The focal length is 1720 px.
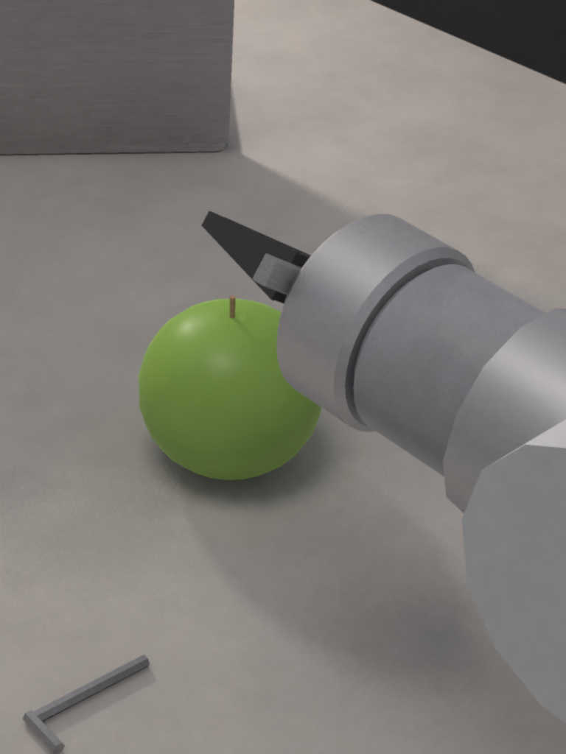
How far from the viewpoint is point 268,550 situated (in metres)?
0.737

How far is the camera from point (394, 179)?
3.351 feet

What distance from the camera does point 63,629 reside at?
0.693 metres

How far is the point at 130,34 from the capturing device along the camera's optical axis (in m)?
0.966

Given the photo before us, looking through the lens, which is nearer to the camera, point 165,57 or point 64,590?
point 64,590

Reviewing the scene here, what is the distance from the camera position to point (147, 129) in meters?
1.023

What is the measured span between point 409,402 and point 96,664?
0.211 m

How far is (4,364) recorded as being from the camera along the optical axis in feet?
2.781

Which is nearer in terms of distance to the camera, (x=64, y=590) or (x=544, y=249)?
(x=64, y=590)

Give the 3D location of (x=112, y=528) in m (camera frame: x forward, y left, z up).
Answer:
(0.746, 0.074, -0.066)

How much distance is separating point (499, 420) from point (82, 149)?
22.76 inches

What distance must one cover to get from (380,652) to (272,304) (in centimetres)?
26.5

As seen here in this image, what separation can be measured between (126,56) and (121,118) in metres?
0.047

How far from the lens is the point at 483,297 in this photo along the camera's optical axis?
0.538m

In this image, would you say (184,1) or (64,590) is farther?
(184,1)

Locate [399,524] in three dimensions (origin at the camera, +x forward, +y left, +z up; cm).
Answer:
(75.4, -5.1, -6.5)

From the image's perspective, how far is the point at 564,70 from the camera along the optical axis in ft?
4.106

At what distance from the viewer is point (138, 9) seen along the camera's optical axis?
0.953 metres

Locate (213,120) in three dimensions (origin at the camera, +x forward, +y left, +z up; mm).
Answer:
(1021, 41, 153)

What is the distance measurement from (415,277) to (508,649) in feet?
0.403

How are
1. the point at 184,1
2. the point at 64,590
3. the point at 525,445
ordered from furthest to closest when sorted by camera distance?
the point at 184,1, the point at 64,590, the point at 525,445

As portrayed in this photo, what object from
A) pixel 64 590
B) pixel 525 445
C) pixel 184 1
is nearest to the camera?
pixel 525 445

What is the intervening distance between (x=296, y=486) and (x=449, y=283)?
24.8 centimetres
